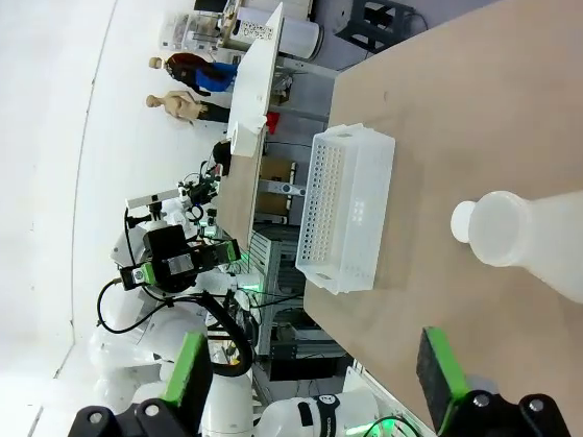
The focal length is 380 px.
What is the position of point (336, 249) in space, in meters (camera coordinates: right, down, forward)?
(0.093, 0.065, 0.781)

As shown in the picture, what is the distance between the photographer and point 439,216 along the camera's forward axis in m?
0.501

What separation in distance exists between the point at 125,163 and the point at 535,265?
4575mm

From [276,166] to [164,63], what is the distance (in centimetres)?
198.1

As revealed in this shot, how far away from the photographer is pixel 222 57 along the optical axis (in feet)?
14.198

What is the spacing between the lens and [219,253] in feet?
1.517

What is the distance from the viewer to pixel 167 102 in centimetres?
414.2

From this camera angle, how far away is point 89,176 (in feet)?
13.319

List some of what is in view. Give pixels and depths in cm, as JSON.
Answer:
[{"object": "flask", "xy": [560, 241], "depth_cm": 20.4}]

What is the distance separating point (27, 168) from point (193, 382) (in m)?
4.872

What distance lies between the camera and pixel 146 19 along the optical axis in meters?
3.991

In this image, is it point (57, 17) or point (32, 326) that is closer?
point (57, 17)

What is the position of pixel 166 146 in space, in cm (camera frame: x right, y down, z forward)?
(-150.5, -87.3, 433.4)

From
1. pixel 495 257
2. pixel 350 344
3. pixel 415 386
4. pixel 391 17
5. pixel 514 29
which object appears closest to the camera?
pixel 495 257

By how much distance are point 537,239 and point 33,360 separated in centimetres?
503.0

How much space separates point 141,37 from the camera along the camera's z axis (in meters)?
4.010

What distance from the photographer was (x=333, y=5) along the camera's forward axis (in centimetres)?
329.9

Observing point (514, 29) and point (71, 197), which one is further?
point (71, 197)
